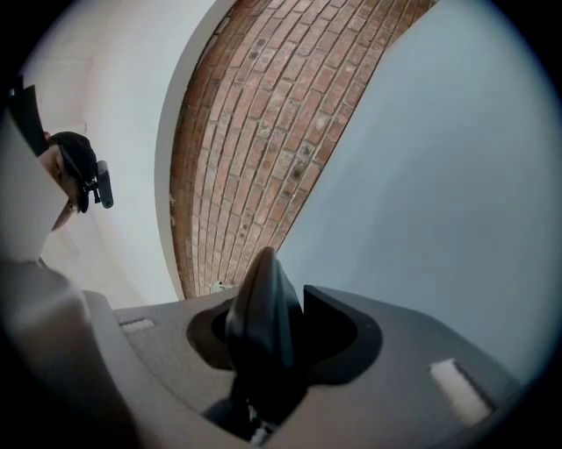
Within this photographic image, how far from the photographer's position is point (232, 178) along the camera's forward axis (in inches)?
21.04

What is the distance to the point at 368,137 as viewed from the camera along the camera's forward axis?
0.225 m

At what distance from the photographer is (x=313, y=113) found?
0.381 meters

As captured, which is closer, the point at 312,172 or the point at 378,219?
the point at 378,219

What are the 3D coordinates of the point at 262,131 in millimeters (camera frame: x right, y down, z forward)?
(-74, -335, 432)

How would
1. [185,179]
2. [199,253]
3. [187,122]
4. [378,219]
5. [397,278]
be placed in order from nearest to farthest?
[397,278]
[378,219]
[187,122]
[185,179]
[199,253]

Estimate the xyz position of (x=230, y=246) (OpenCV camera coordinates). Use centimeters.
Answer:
(-30.2, 14.5, 72.4)

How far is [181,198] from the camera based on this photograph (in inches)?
24.32

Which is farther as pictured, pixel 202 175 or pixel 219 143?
pixel 202 175

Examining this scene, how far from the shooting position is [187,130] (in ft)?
1.463

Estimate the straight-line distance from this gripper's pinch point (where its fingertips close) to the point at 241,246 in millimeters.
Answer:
653

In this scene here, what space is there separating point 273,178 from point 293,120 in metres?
0.228

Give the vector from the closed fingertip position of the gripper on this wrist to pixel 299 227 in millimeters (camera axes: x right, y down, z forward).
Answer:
(66, -31, 384)

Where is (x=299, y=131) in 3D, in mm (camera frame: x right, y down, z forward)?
(56, -320, 419)

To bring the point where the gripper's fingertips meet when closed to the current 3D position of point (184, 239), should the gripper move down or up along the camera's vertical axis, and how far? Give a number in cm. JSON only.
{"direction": "down", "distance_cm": 6.9}

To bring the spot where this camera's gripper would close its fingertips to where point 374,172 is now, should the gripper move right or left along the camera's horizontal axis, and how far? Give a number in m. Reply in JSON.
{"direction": "right", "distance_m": 0.157}

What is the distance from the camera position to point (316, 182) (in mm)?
493

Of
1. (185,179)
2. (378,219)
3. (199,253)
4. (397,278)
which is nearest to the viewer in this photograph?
(397,278)

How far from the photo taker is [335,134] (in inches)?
15.86

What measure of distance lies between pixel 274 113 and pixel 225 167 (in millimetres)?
292

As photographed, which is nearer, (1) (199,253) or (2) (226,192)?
(2) (226,192)

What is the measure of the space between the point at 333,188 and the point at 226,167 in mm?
436

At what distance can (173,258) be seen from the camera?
80.3cm

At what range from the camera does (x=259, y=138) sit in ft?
1.466

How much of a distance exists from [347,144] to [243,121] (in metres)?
0.379

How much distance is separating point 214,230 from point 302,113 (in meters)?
0.685

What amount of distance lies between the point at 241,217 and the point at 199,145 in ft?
1.245
